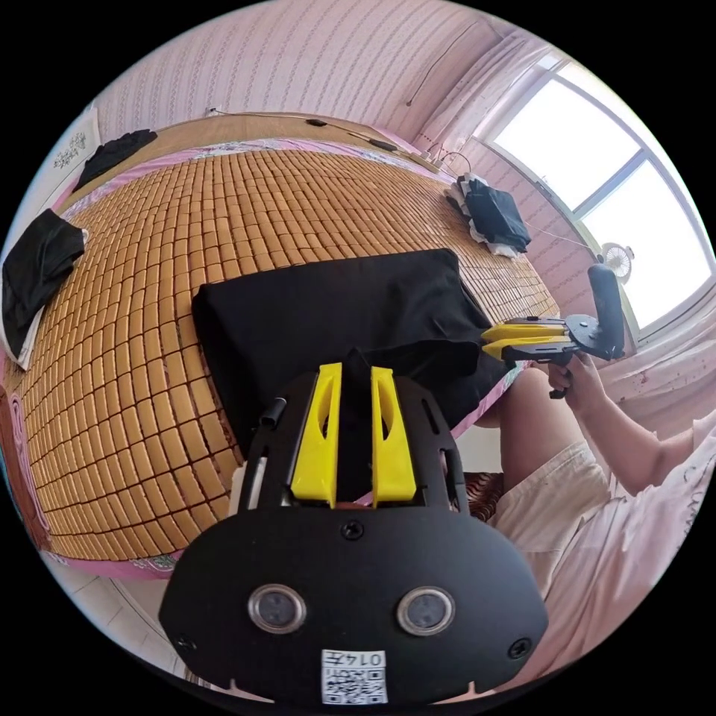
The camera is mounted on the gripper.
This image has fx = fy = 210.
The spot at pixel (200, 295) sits 0.200 m from the camera.
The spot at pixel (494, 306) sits 0.464 m from the camera.
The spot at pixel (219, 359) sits 0.200 m from the camera.
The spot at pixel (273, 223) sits 0.305 m from the camera.
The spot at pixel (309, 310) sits 0.267 m from the camera.
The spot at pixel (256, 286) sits 0.241 m from the camera.
